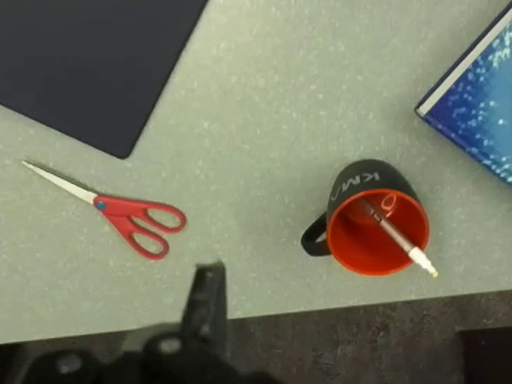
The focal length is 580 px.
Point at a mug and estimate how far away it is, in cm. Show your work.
Pixel: (357, 242)
Edge pixels: (347, 268), (402, 175)
Span in pixels = √((402 − 347)² + (268 − 175)²) = 108 px
Real span ≈ 9.7 cm
Distance = focal length × real span / span in pixels = 580 × 9.7 / 108 = 52.1 cm
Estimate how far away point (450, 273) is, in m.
0.619
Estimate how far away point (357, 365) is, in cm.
168.8
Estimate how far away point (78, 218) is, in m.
0.613
